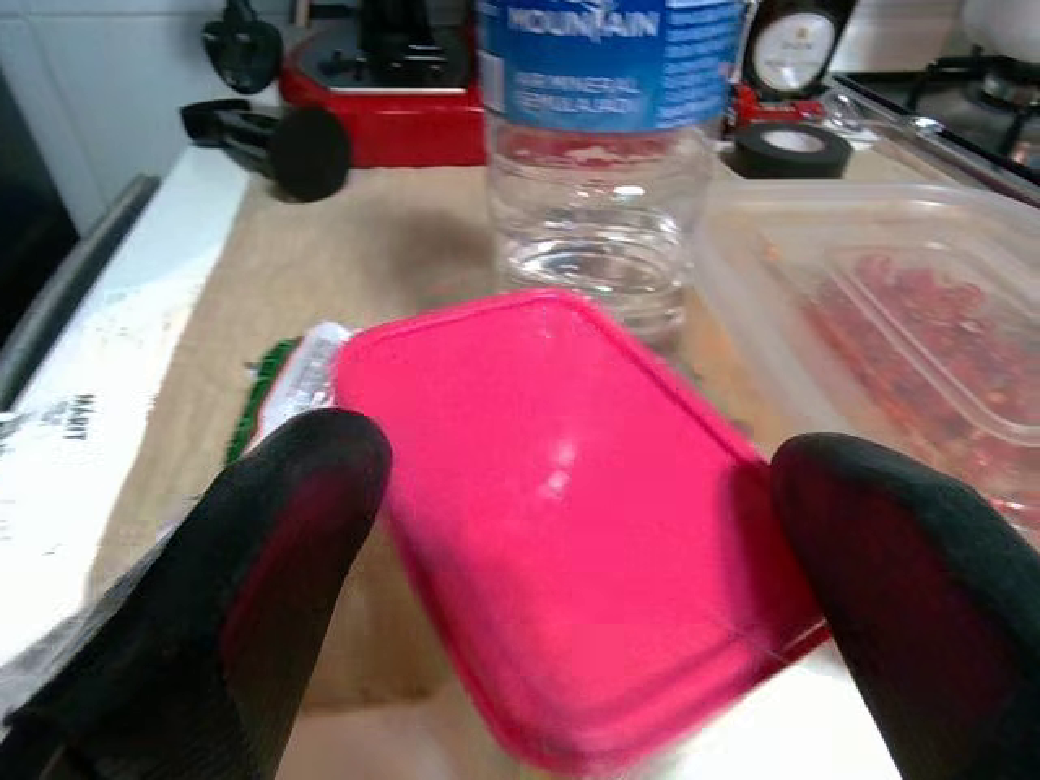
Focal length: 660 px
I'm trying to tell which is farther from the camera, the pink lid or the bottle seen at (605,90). The bottle
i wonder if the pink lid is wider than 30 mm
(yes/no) Yes
